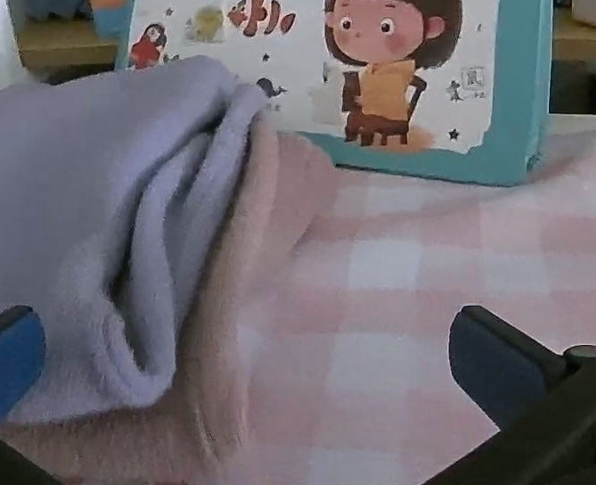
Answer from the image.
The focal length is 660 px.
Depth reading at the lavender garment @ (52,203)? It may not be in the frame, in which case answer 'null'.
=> approx. 0.210 m
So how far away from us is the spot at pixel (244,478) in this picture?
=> approx. 0.182 m
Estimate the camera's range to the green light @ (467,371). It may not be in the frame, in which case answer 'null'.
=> null
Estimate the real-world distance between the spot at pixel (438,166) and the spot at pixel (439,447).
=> approx. 0.157 m
